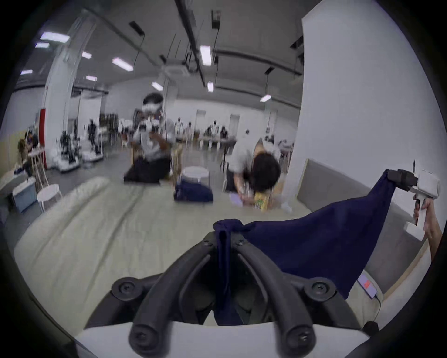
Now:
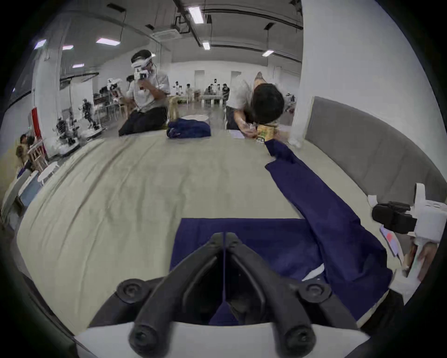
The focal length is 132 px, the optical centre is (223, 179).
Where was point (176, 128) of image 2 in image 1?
[182, 191]
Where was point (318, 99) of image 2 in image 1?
[311, 163]
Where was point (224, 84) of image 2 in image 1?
[223, 128]
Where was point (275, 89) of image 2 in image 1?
[274, 159]
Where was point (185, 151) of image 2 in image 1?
[192, 220]
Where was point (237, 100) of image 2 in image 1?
[238, 163]
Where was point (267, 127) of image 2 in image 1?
[263, 195]
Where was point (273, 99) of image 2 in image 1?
[271, 170]
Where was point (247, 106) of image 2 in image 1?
[247, 171]
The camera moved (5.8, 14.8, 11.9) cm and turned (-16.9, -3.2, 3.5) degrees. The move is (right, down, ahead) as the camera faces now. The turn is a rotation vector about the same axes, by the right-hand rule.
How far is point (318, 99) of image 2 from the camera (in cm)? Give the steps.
In image 1: (311, 163)
Lens distortion: too large to triangulate
Estimated depth ≈ 70.8 cm
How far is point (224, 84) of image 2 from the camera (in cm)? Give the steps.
In image 1: (223, 128)
Lens distortion: too large to triangulate
Estimated depth ≈ 726.1 cm
